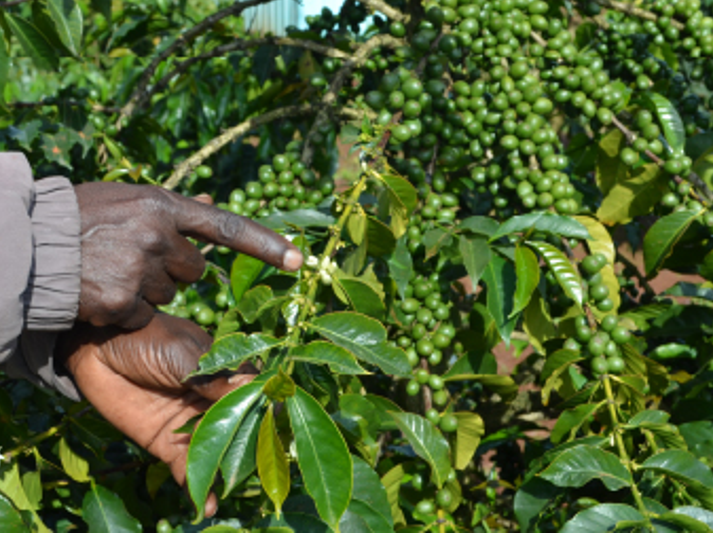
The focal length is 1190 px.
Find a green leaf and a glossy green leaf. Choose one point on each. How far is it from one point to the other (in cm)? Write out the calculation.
Green leaf: at (216, 438), depth ≈ 94.7 cm
Glossy green leaf: at (322, 457), depth ≈ 93.9 cm
Gap across the image ≈ 8.5 cm
Depth gap = 94.7 - 93.9 = 0.8 cm
Distance = √(gap across the image² + depth gap²) = √(8.5² + 0.8²) = 8.5 cm
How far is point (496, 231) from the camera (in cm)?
123.5
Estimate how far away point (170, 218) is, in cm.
113.9
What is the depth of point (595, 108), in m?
1.402
